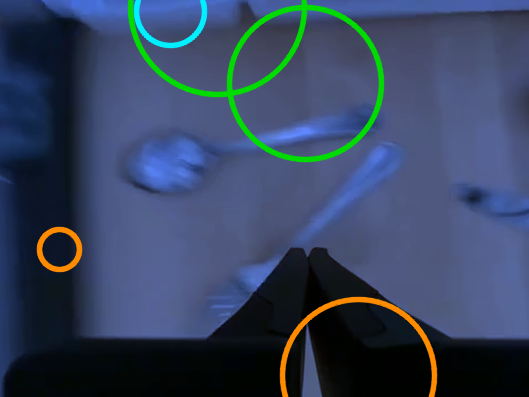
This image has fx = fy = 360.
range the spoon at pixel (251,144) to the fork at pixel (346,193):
74 mm
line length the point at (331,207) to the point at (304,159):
38 mm
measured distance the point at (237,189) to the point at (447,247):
150 mm
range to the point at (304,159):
248 mm
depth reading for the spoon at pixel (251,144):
250 mm
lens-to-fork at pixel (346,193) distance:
244 mm
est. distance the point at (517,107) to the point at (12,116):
357 mm
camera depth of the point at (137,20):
243 mm
